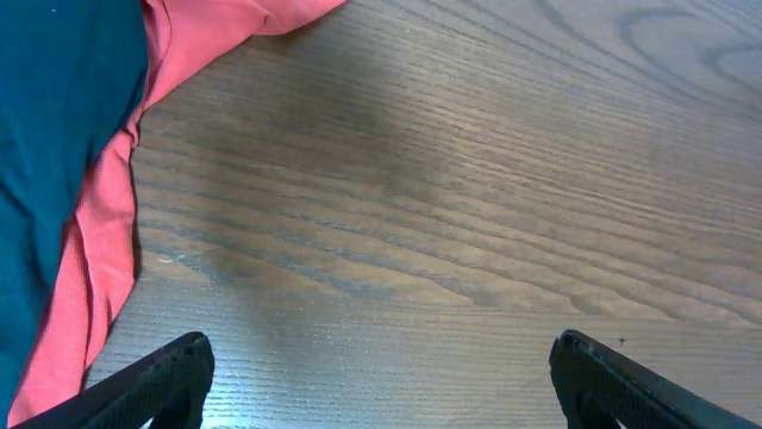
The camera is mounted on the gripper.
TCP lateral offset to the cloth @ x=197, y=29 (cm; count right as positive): -10.3
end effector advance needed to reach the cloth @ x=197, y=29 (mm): 164
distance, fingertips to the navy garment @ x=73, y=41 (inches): 7.7
